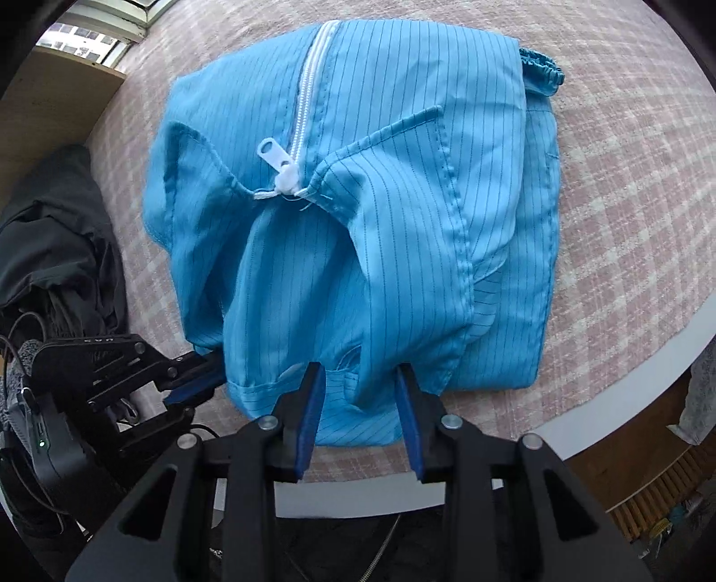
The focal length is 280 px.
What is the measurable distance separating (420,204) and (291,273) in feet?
0.260

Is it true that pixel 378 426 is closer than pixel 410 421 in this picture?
No

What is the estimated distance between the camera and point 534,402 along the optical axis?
18.5cm

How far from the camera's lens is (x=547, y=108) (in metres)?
0.114

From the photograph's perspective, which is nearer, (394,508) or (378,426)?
(378,426)

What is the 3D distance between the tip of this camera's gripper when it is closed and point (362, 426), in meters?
0.043

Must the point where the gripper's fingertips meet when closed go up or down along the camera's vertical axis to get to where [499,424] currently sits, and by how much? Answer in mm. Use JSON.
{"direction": "down", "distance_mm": 72}

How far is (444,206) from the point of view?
123mm

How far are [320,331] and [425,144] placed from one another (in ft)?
0.390

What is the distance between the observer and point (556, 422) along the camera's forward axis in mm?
183

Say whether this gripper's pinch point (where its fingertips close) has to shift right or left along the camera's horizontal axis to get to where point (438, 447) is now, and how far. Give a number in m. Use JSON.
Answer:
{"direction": "right", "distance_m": 0.023}

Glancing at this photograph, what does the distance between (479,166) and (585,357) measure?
0.589 ft

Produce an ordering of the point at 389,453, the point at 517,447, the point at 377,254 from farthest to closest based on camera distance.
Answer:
the point at 389,453 → the point at 377,254 → the point at 517,447

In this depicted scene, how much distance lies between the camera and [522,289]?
140mm

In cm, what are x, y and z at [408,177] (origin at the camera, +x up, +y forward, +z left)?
(5.7, 12.1, -2.4)

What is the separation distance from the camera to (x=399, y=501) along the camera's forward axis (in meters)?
0.212

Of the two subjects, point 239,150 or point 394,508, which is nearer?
point 239,150

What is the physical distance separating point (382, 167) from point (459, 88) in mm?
64

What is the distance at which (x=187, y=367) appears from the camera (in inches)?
6.95

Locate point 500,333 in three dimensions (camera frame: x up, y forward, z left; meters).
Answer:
(-0.021, 0.147, -0.084)

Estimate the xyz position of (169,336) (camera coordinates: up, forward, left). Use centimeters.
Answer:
(-4.4, 25.7, 21.2)

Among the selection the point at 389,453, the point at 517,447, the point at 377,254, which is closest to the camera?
the point at 517,447

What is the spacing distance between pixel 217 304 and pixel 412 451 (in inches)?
6.38

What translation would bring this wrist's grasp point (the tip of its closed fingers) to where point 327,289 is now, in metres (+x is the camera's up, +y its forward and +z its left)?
(0.041, 0.027, 0.018)

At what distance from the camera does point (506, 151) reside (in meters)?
0.111

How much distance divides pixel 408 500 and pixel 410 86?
322 millimetres

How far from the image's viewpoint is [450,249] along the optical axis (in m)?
0.121
